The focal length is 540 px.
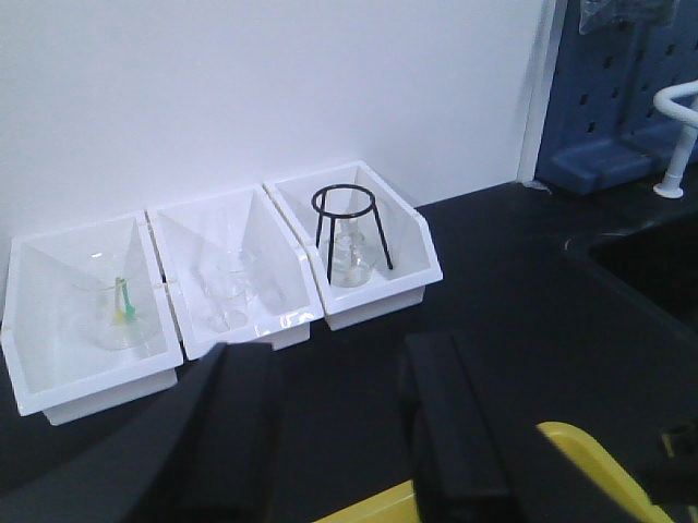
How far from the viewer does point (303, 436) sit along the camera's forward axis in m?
0.54

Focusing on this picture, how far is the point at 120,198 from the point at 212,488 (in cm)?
66.5

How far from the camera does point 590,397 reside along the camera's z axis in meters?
0.57

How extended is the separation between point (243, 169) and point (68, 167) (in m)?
0.21

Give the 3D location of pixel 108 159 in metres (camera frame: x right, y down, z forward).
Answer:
(-0.276, -0.094, 0.652)

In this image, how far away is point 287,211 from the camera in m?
0.68

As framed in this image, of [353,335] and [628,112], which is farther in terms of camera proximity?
[628,112]

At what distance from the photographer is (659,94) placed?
756 millimetres

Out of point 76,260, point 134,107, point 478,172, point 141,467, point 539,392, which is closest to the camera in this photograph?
point 141,467

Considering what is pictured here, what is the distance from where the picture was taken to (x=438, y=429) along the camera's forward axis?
8.3 centimetres

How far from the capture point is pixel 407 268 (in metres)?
0.70

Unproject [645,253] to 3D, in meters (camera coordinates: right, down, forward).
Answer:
(0.439, 0.022, 0.776)

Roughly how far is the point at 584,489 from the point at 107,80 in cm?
64.4

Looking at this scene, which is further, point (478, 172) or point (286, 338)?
point (478, 172)

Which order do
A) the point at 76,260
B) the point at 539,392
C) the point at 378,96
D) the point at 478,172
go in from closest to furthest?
the point at 539,392, the point at 76,260, the point at 378,96, the point at 478,172

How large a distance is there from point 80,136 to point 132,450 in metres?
0.63

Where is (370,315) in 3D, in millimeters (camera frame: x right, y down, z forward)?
(40, 97, 667)

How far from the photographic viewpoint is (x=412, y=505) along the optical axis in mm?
453

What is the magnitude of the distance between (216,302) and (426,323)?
0.27 meters

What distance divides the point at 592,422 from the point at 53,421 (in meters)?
0.55

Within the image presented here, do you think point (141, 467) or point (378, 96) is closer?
point (141, 467)

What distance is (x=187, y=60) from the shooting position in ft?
2.06

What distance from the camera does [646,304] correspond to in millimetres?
687
